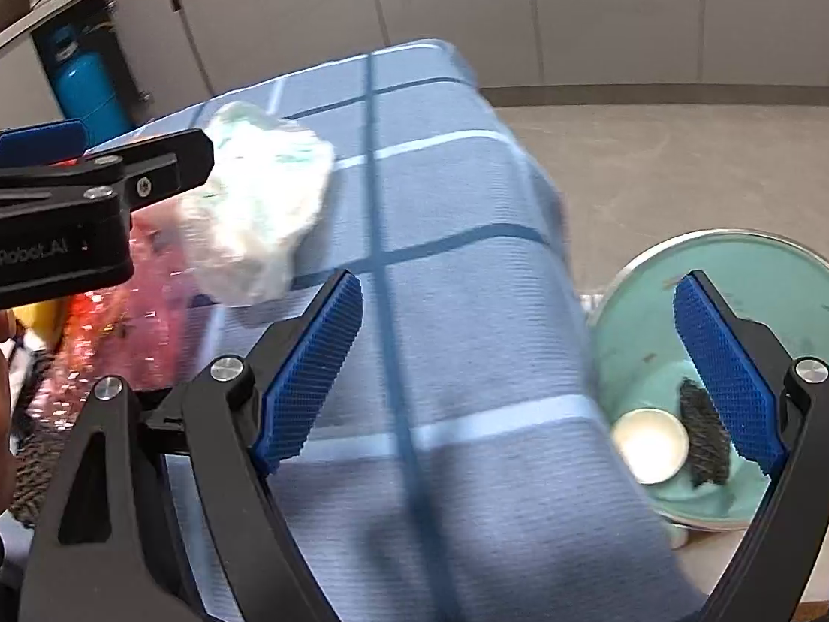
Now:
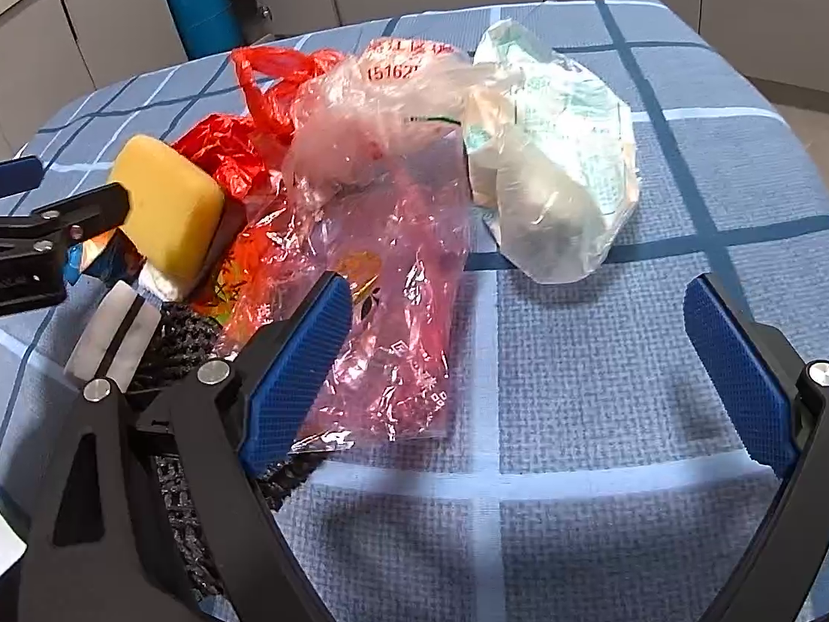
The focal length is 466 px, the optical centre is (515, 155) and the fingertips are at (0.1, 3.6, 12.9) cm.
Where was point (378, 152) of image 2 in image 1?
[144, 225]
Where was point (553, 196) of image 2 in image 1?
[225, 241]
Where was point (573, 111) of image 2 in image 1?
[281, 168]
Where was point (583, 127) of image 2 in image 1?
[283, 181]
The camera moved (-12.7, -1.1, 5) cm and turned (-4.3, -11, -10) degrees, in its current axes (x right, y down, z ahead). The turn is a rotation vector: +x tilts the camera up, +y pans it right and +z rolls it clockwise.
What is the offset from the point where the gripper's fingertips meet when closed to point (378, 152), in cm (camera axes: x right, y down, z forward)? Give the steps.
Same point in image 1: (144, 225)
Lens distortion: too large to triangulate
Estimated depth ≈ 19.8 cm
Right of the camera ≈ -6.0 cm
Down from the camera ≈ -0.1 cm
Offset = (right, down, depth) - fingertips = (-6.0, -0.1, 19.8) - (0.1, 3.6, 12.9) = (-6.1, -3.7, 6.9) cm
If I closed now, would that point be between the fingertips? no
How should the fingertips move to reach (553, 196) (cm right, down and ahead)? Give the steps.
Same point in image 1: (225, 241)
Lens distortion: too large to triangulate
Estimated depth ≈ 17.8 cm
Right of the camera = (x - centre x) · depth / focal length = (553 - 515) · 17.8 / 466 = 1.5 cm
Down from the camera = (y - centre y) · depth / focal length = (196 - 155) · 17.8 / 466 = 1.6 cm
Offset = (right, down, depth) - fingertips = (1.5, 1.6, 17.8) - (0.1, 3.6, 12.9) = (1.4, -2.0, 4.9) cm
If I closed now, would that point be between the fingertips? no
